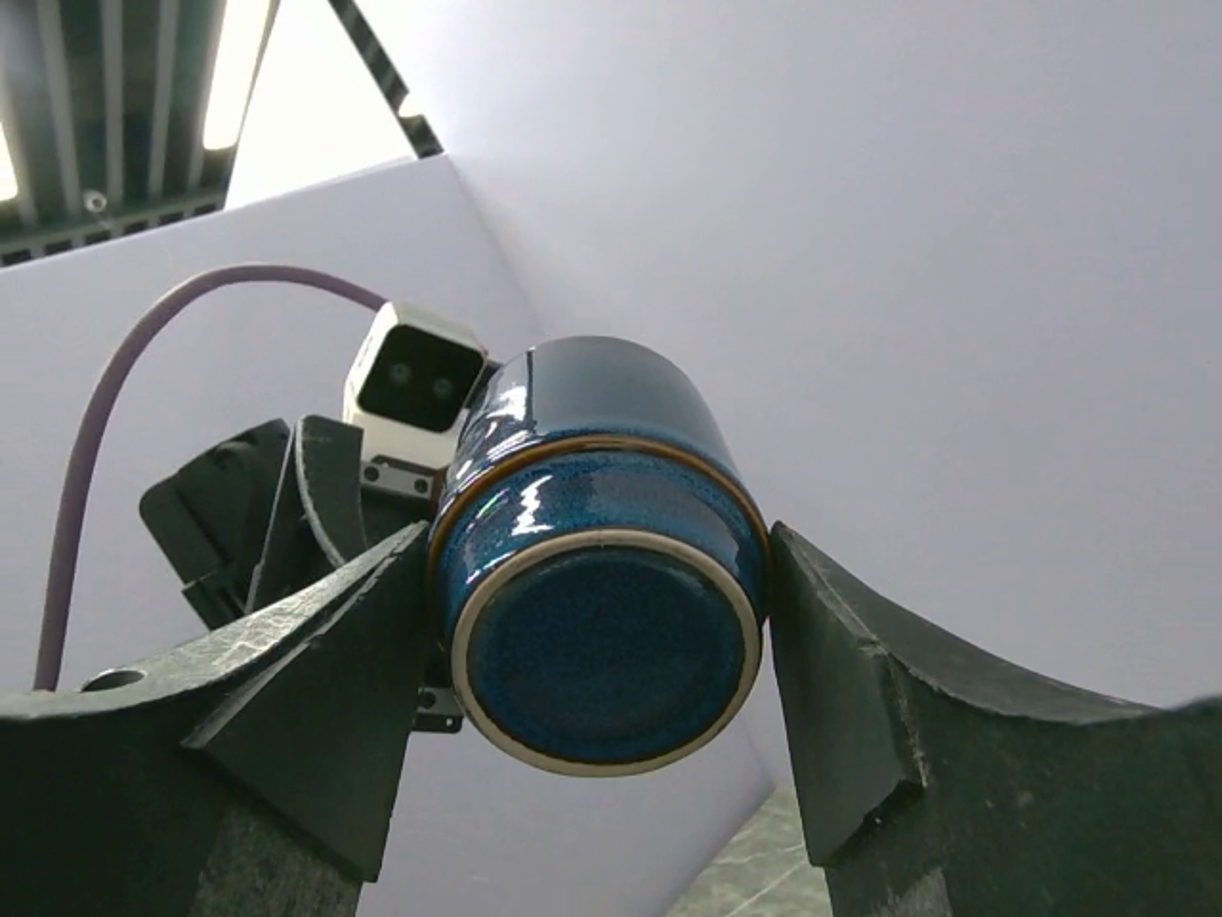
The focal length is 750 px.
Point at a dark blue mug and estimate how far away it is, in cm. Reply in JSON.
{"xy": [600, 543], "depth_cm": 11.4}
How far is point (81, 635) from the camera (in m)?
0.626
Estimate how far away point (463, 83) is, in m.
0.834
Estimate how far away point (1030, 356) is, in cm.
50.5
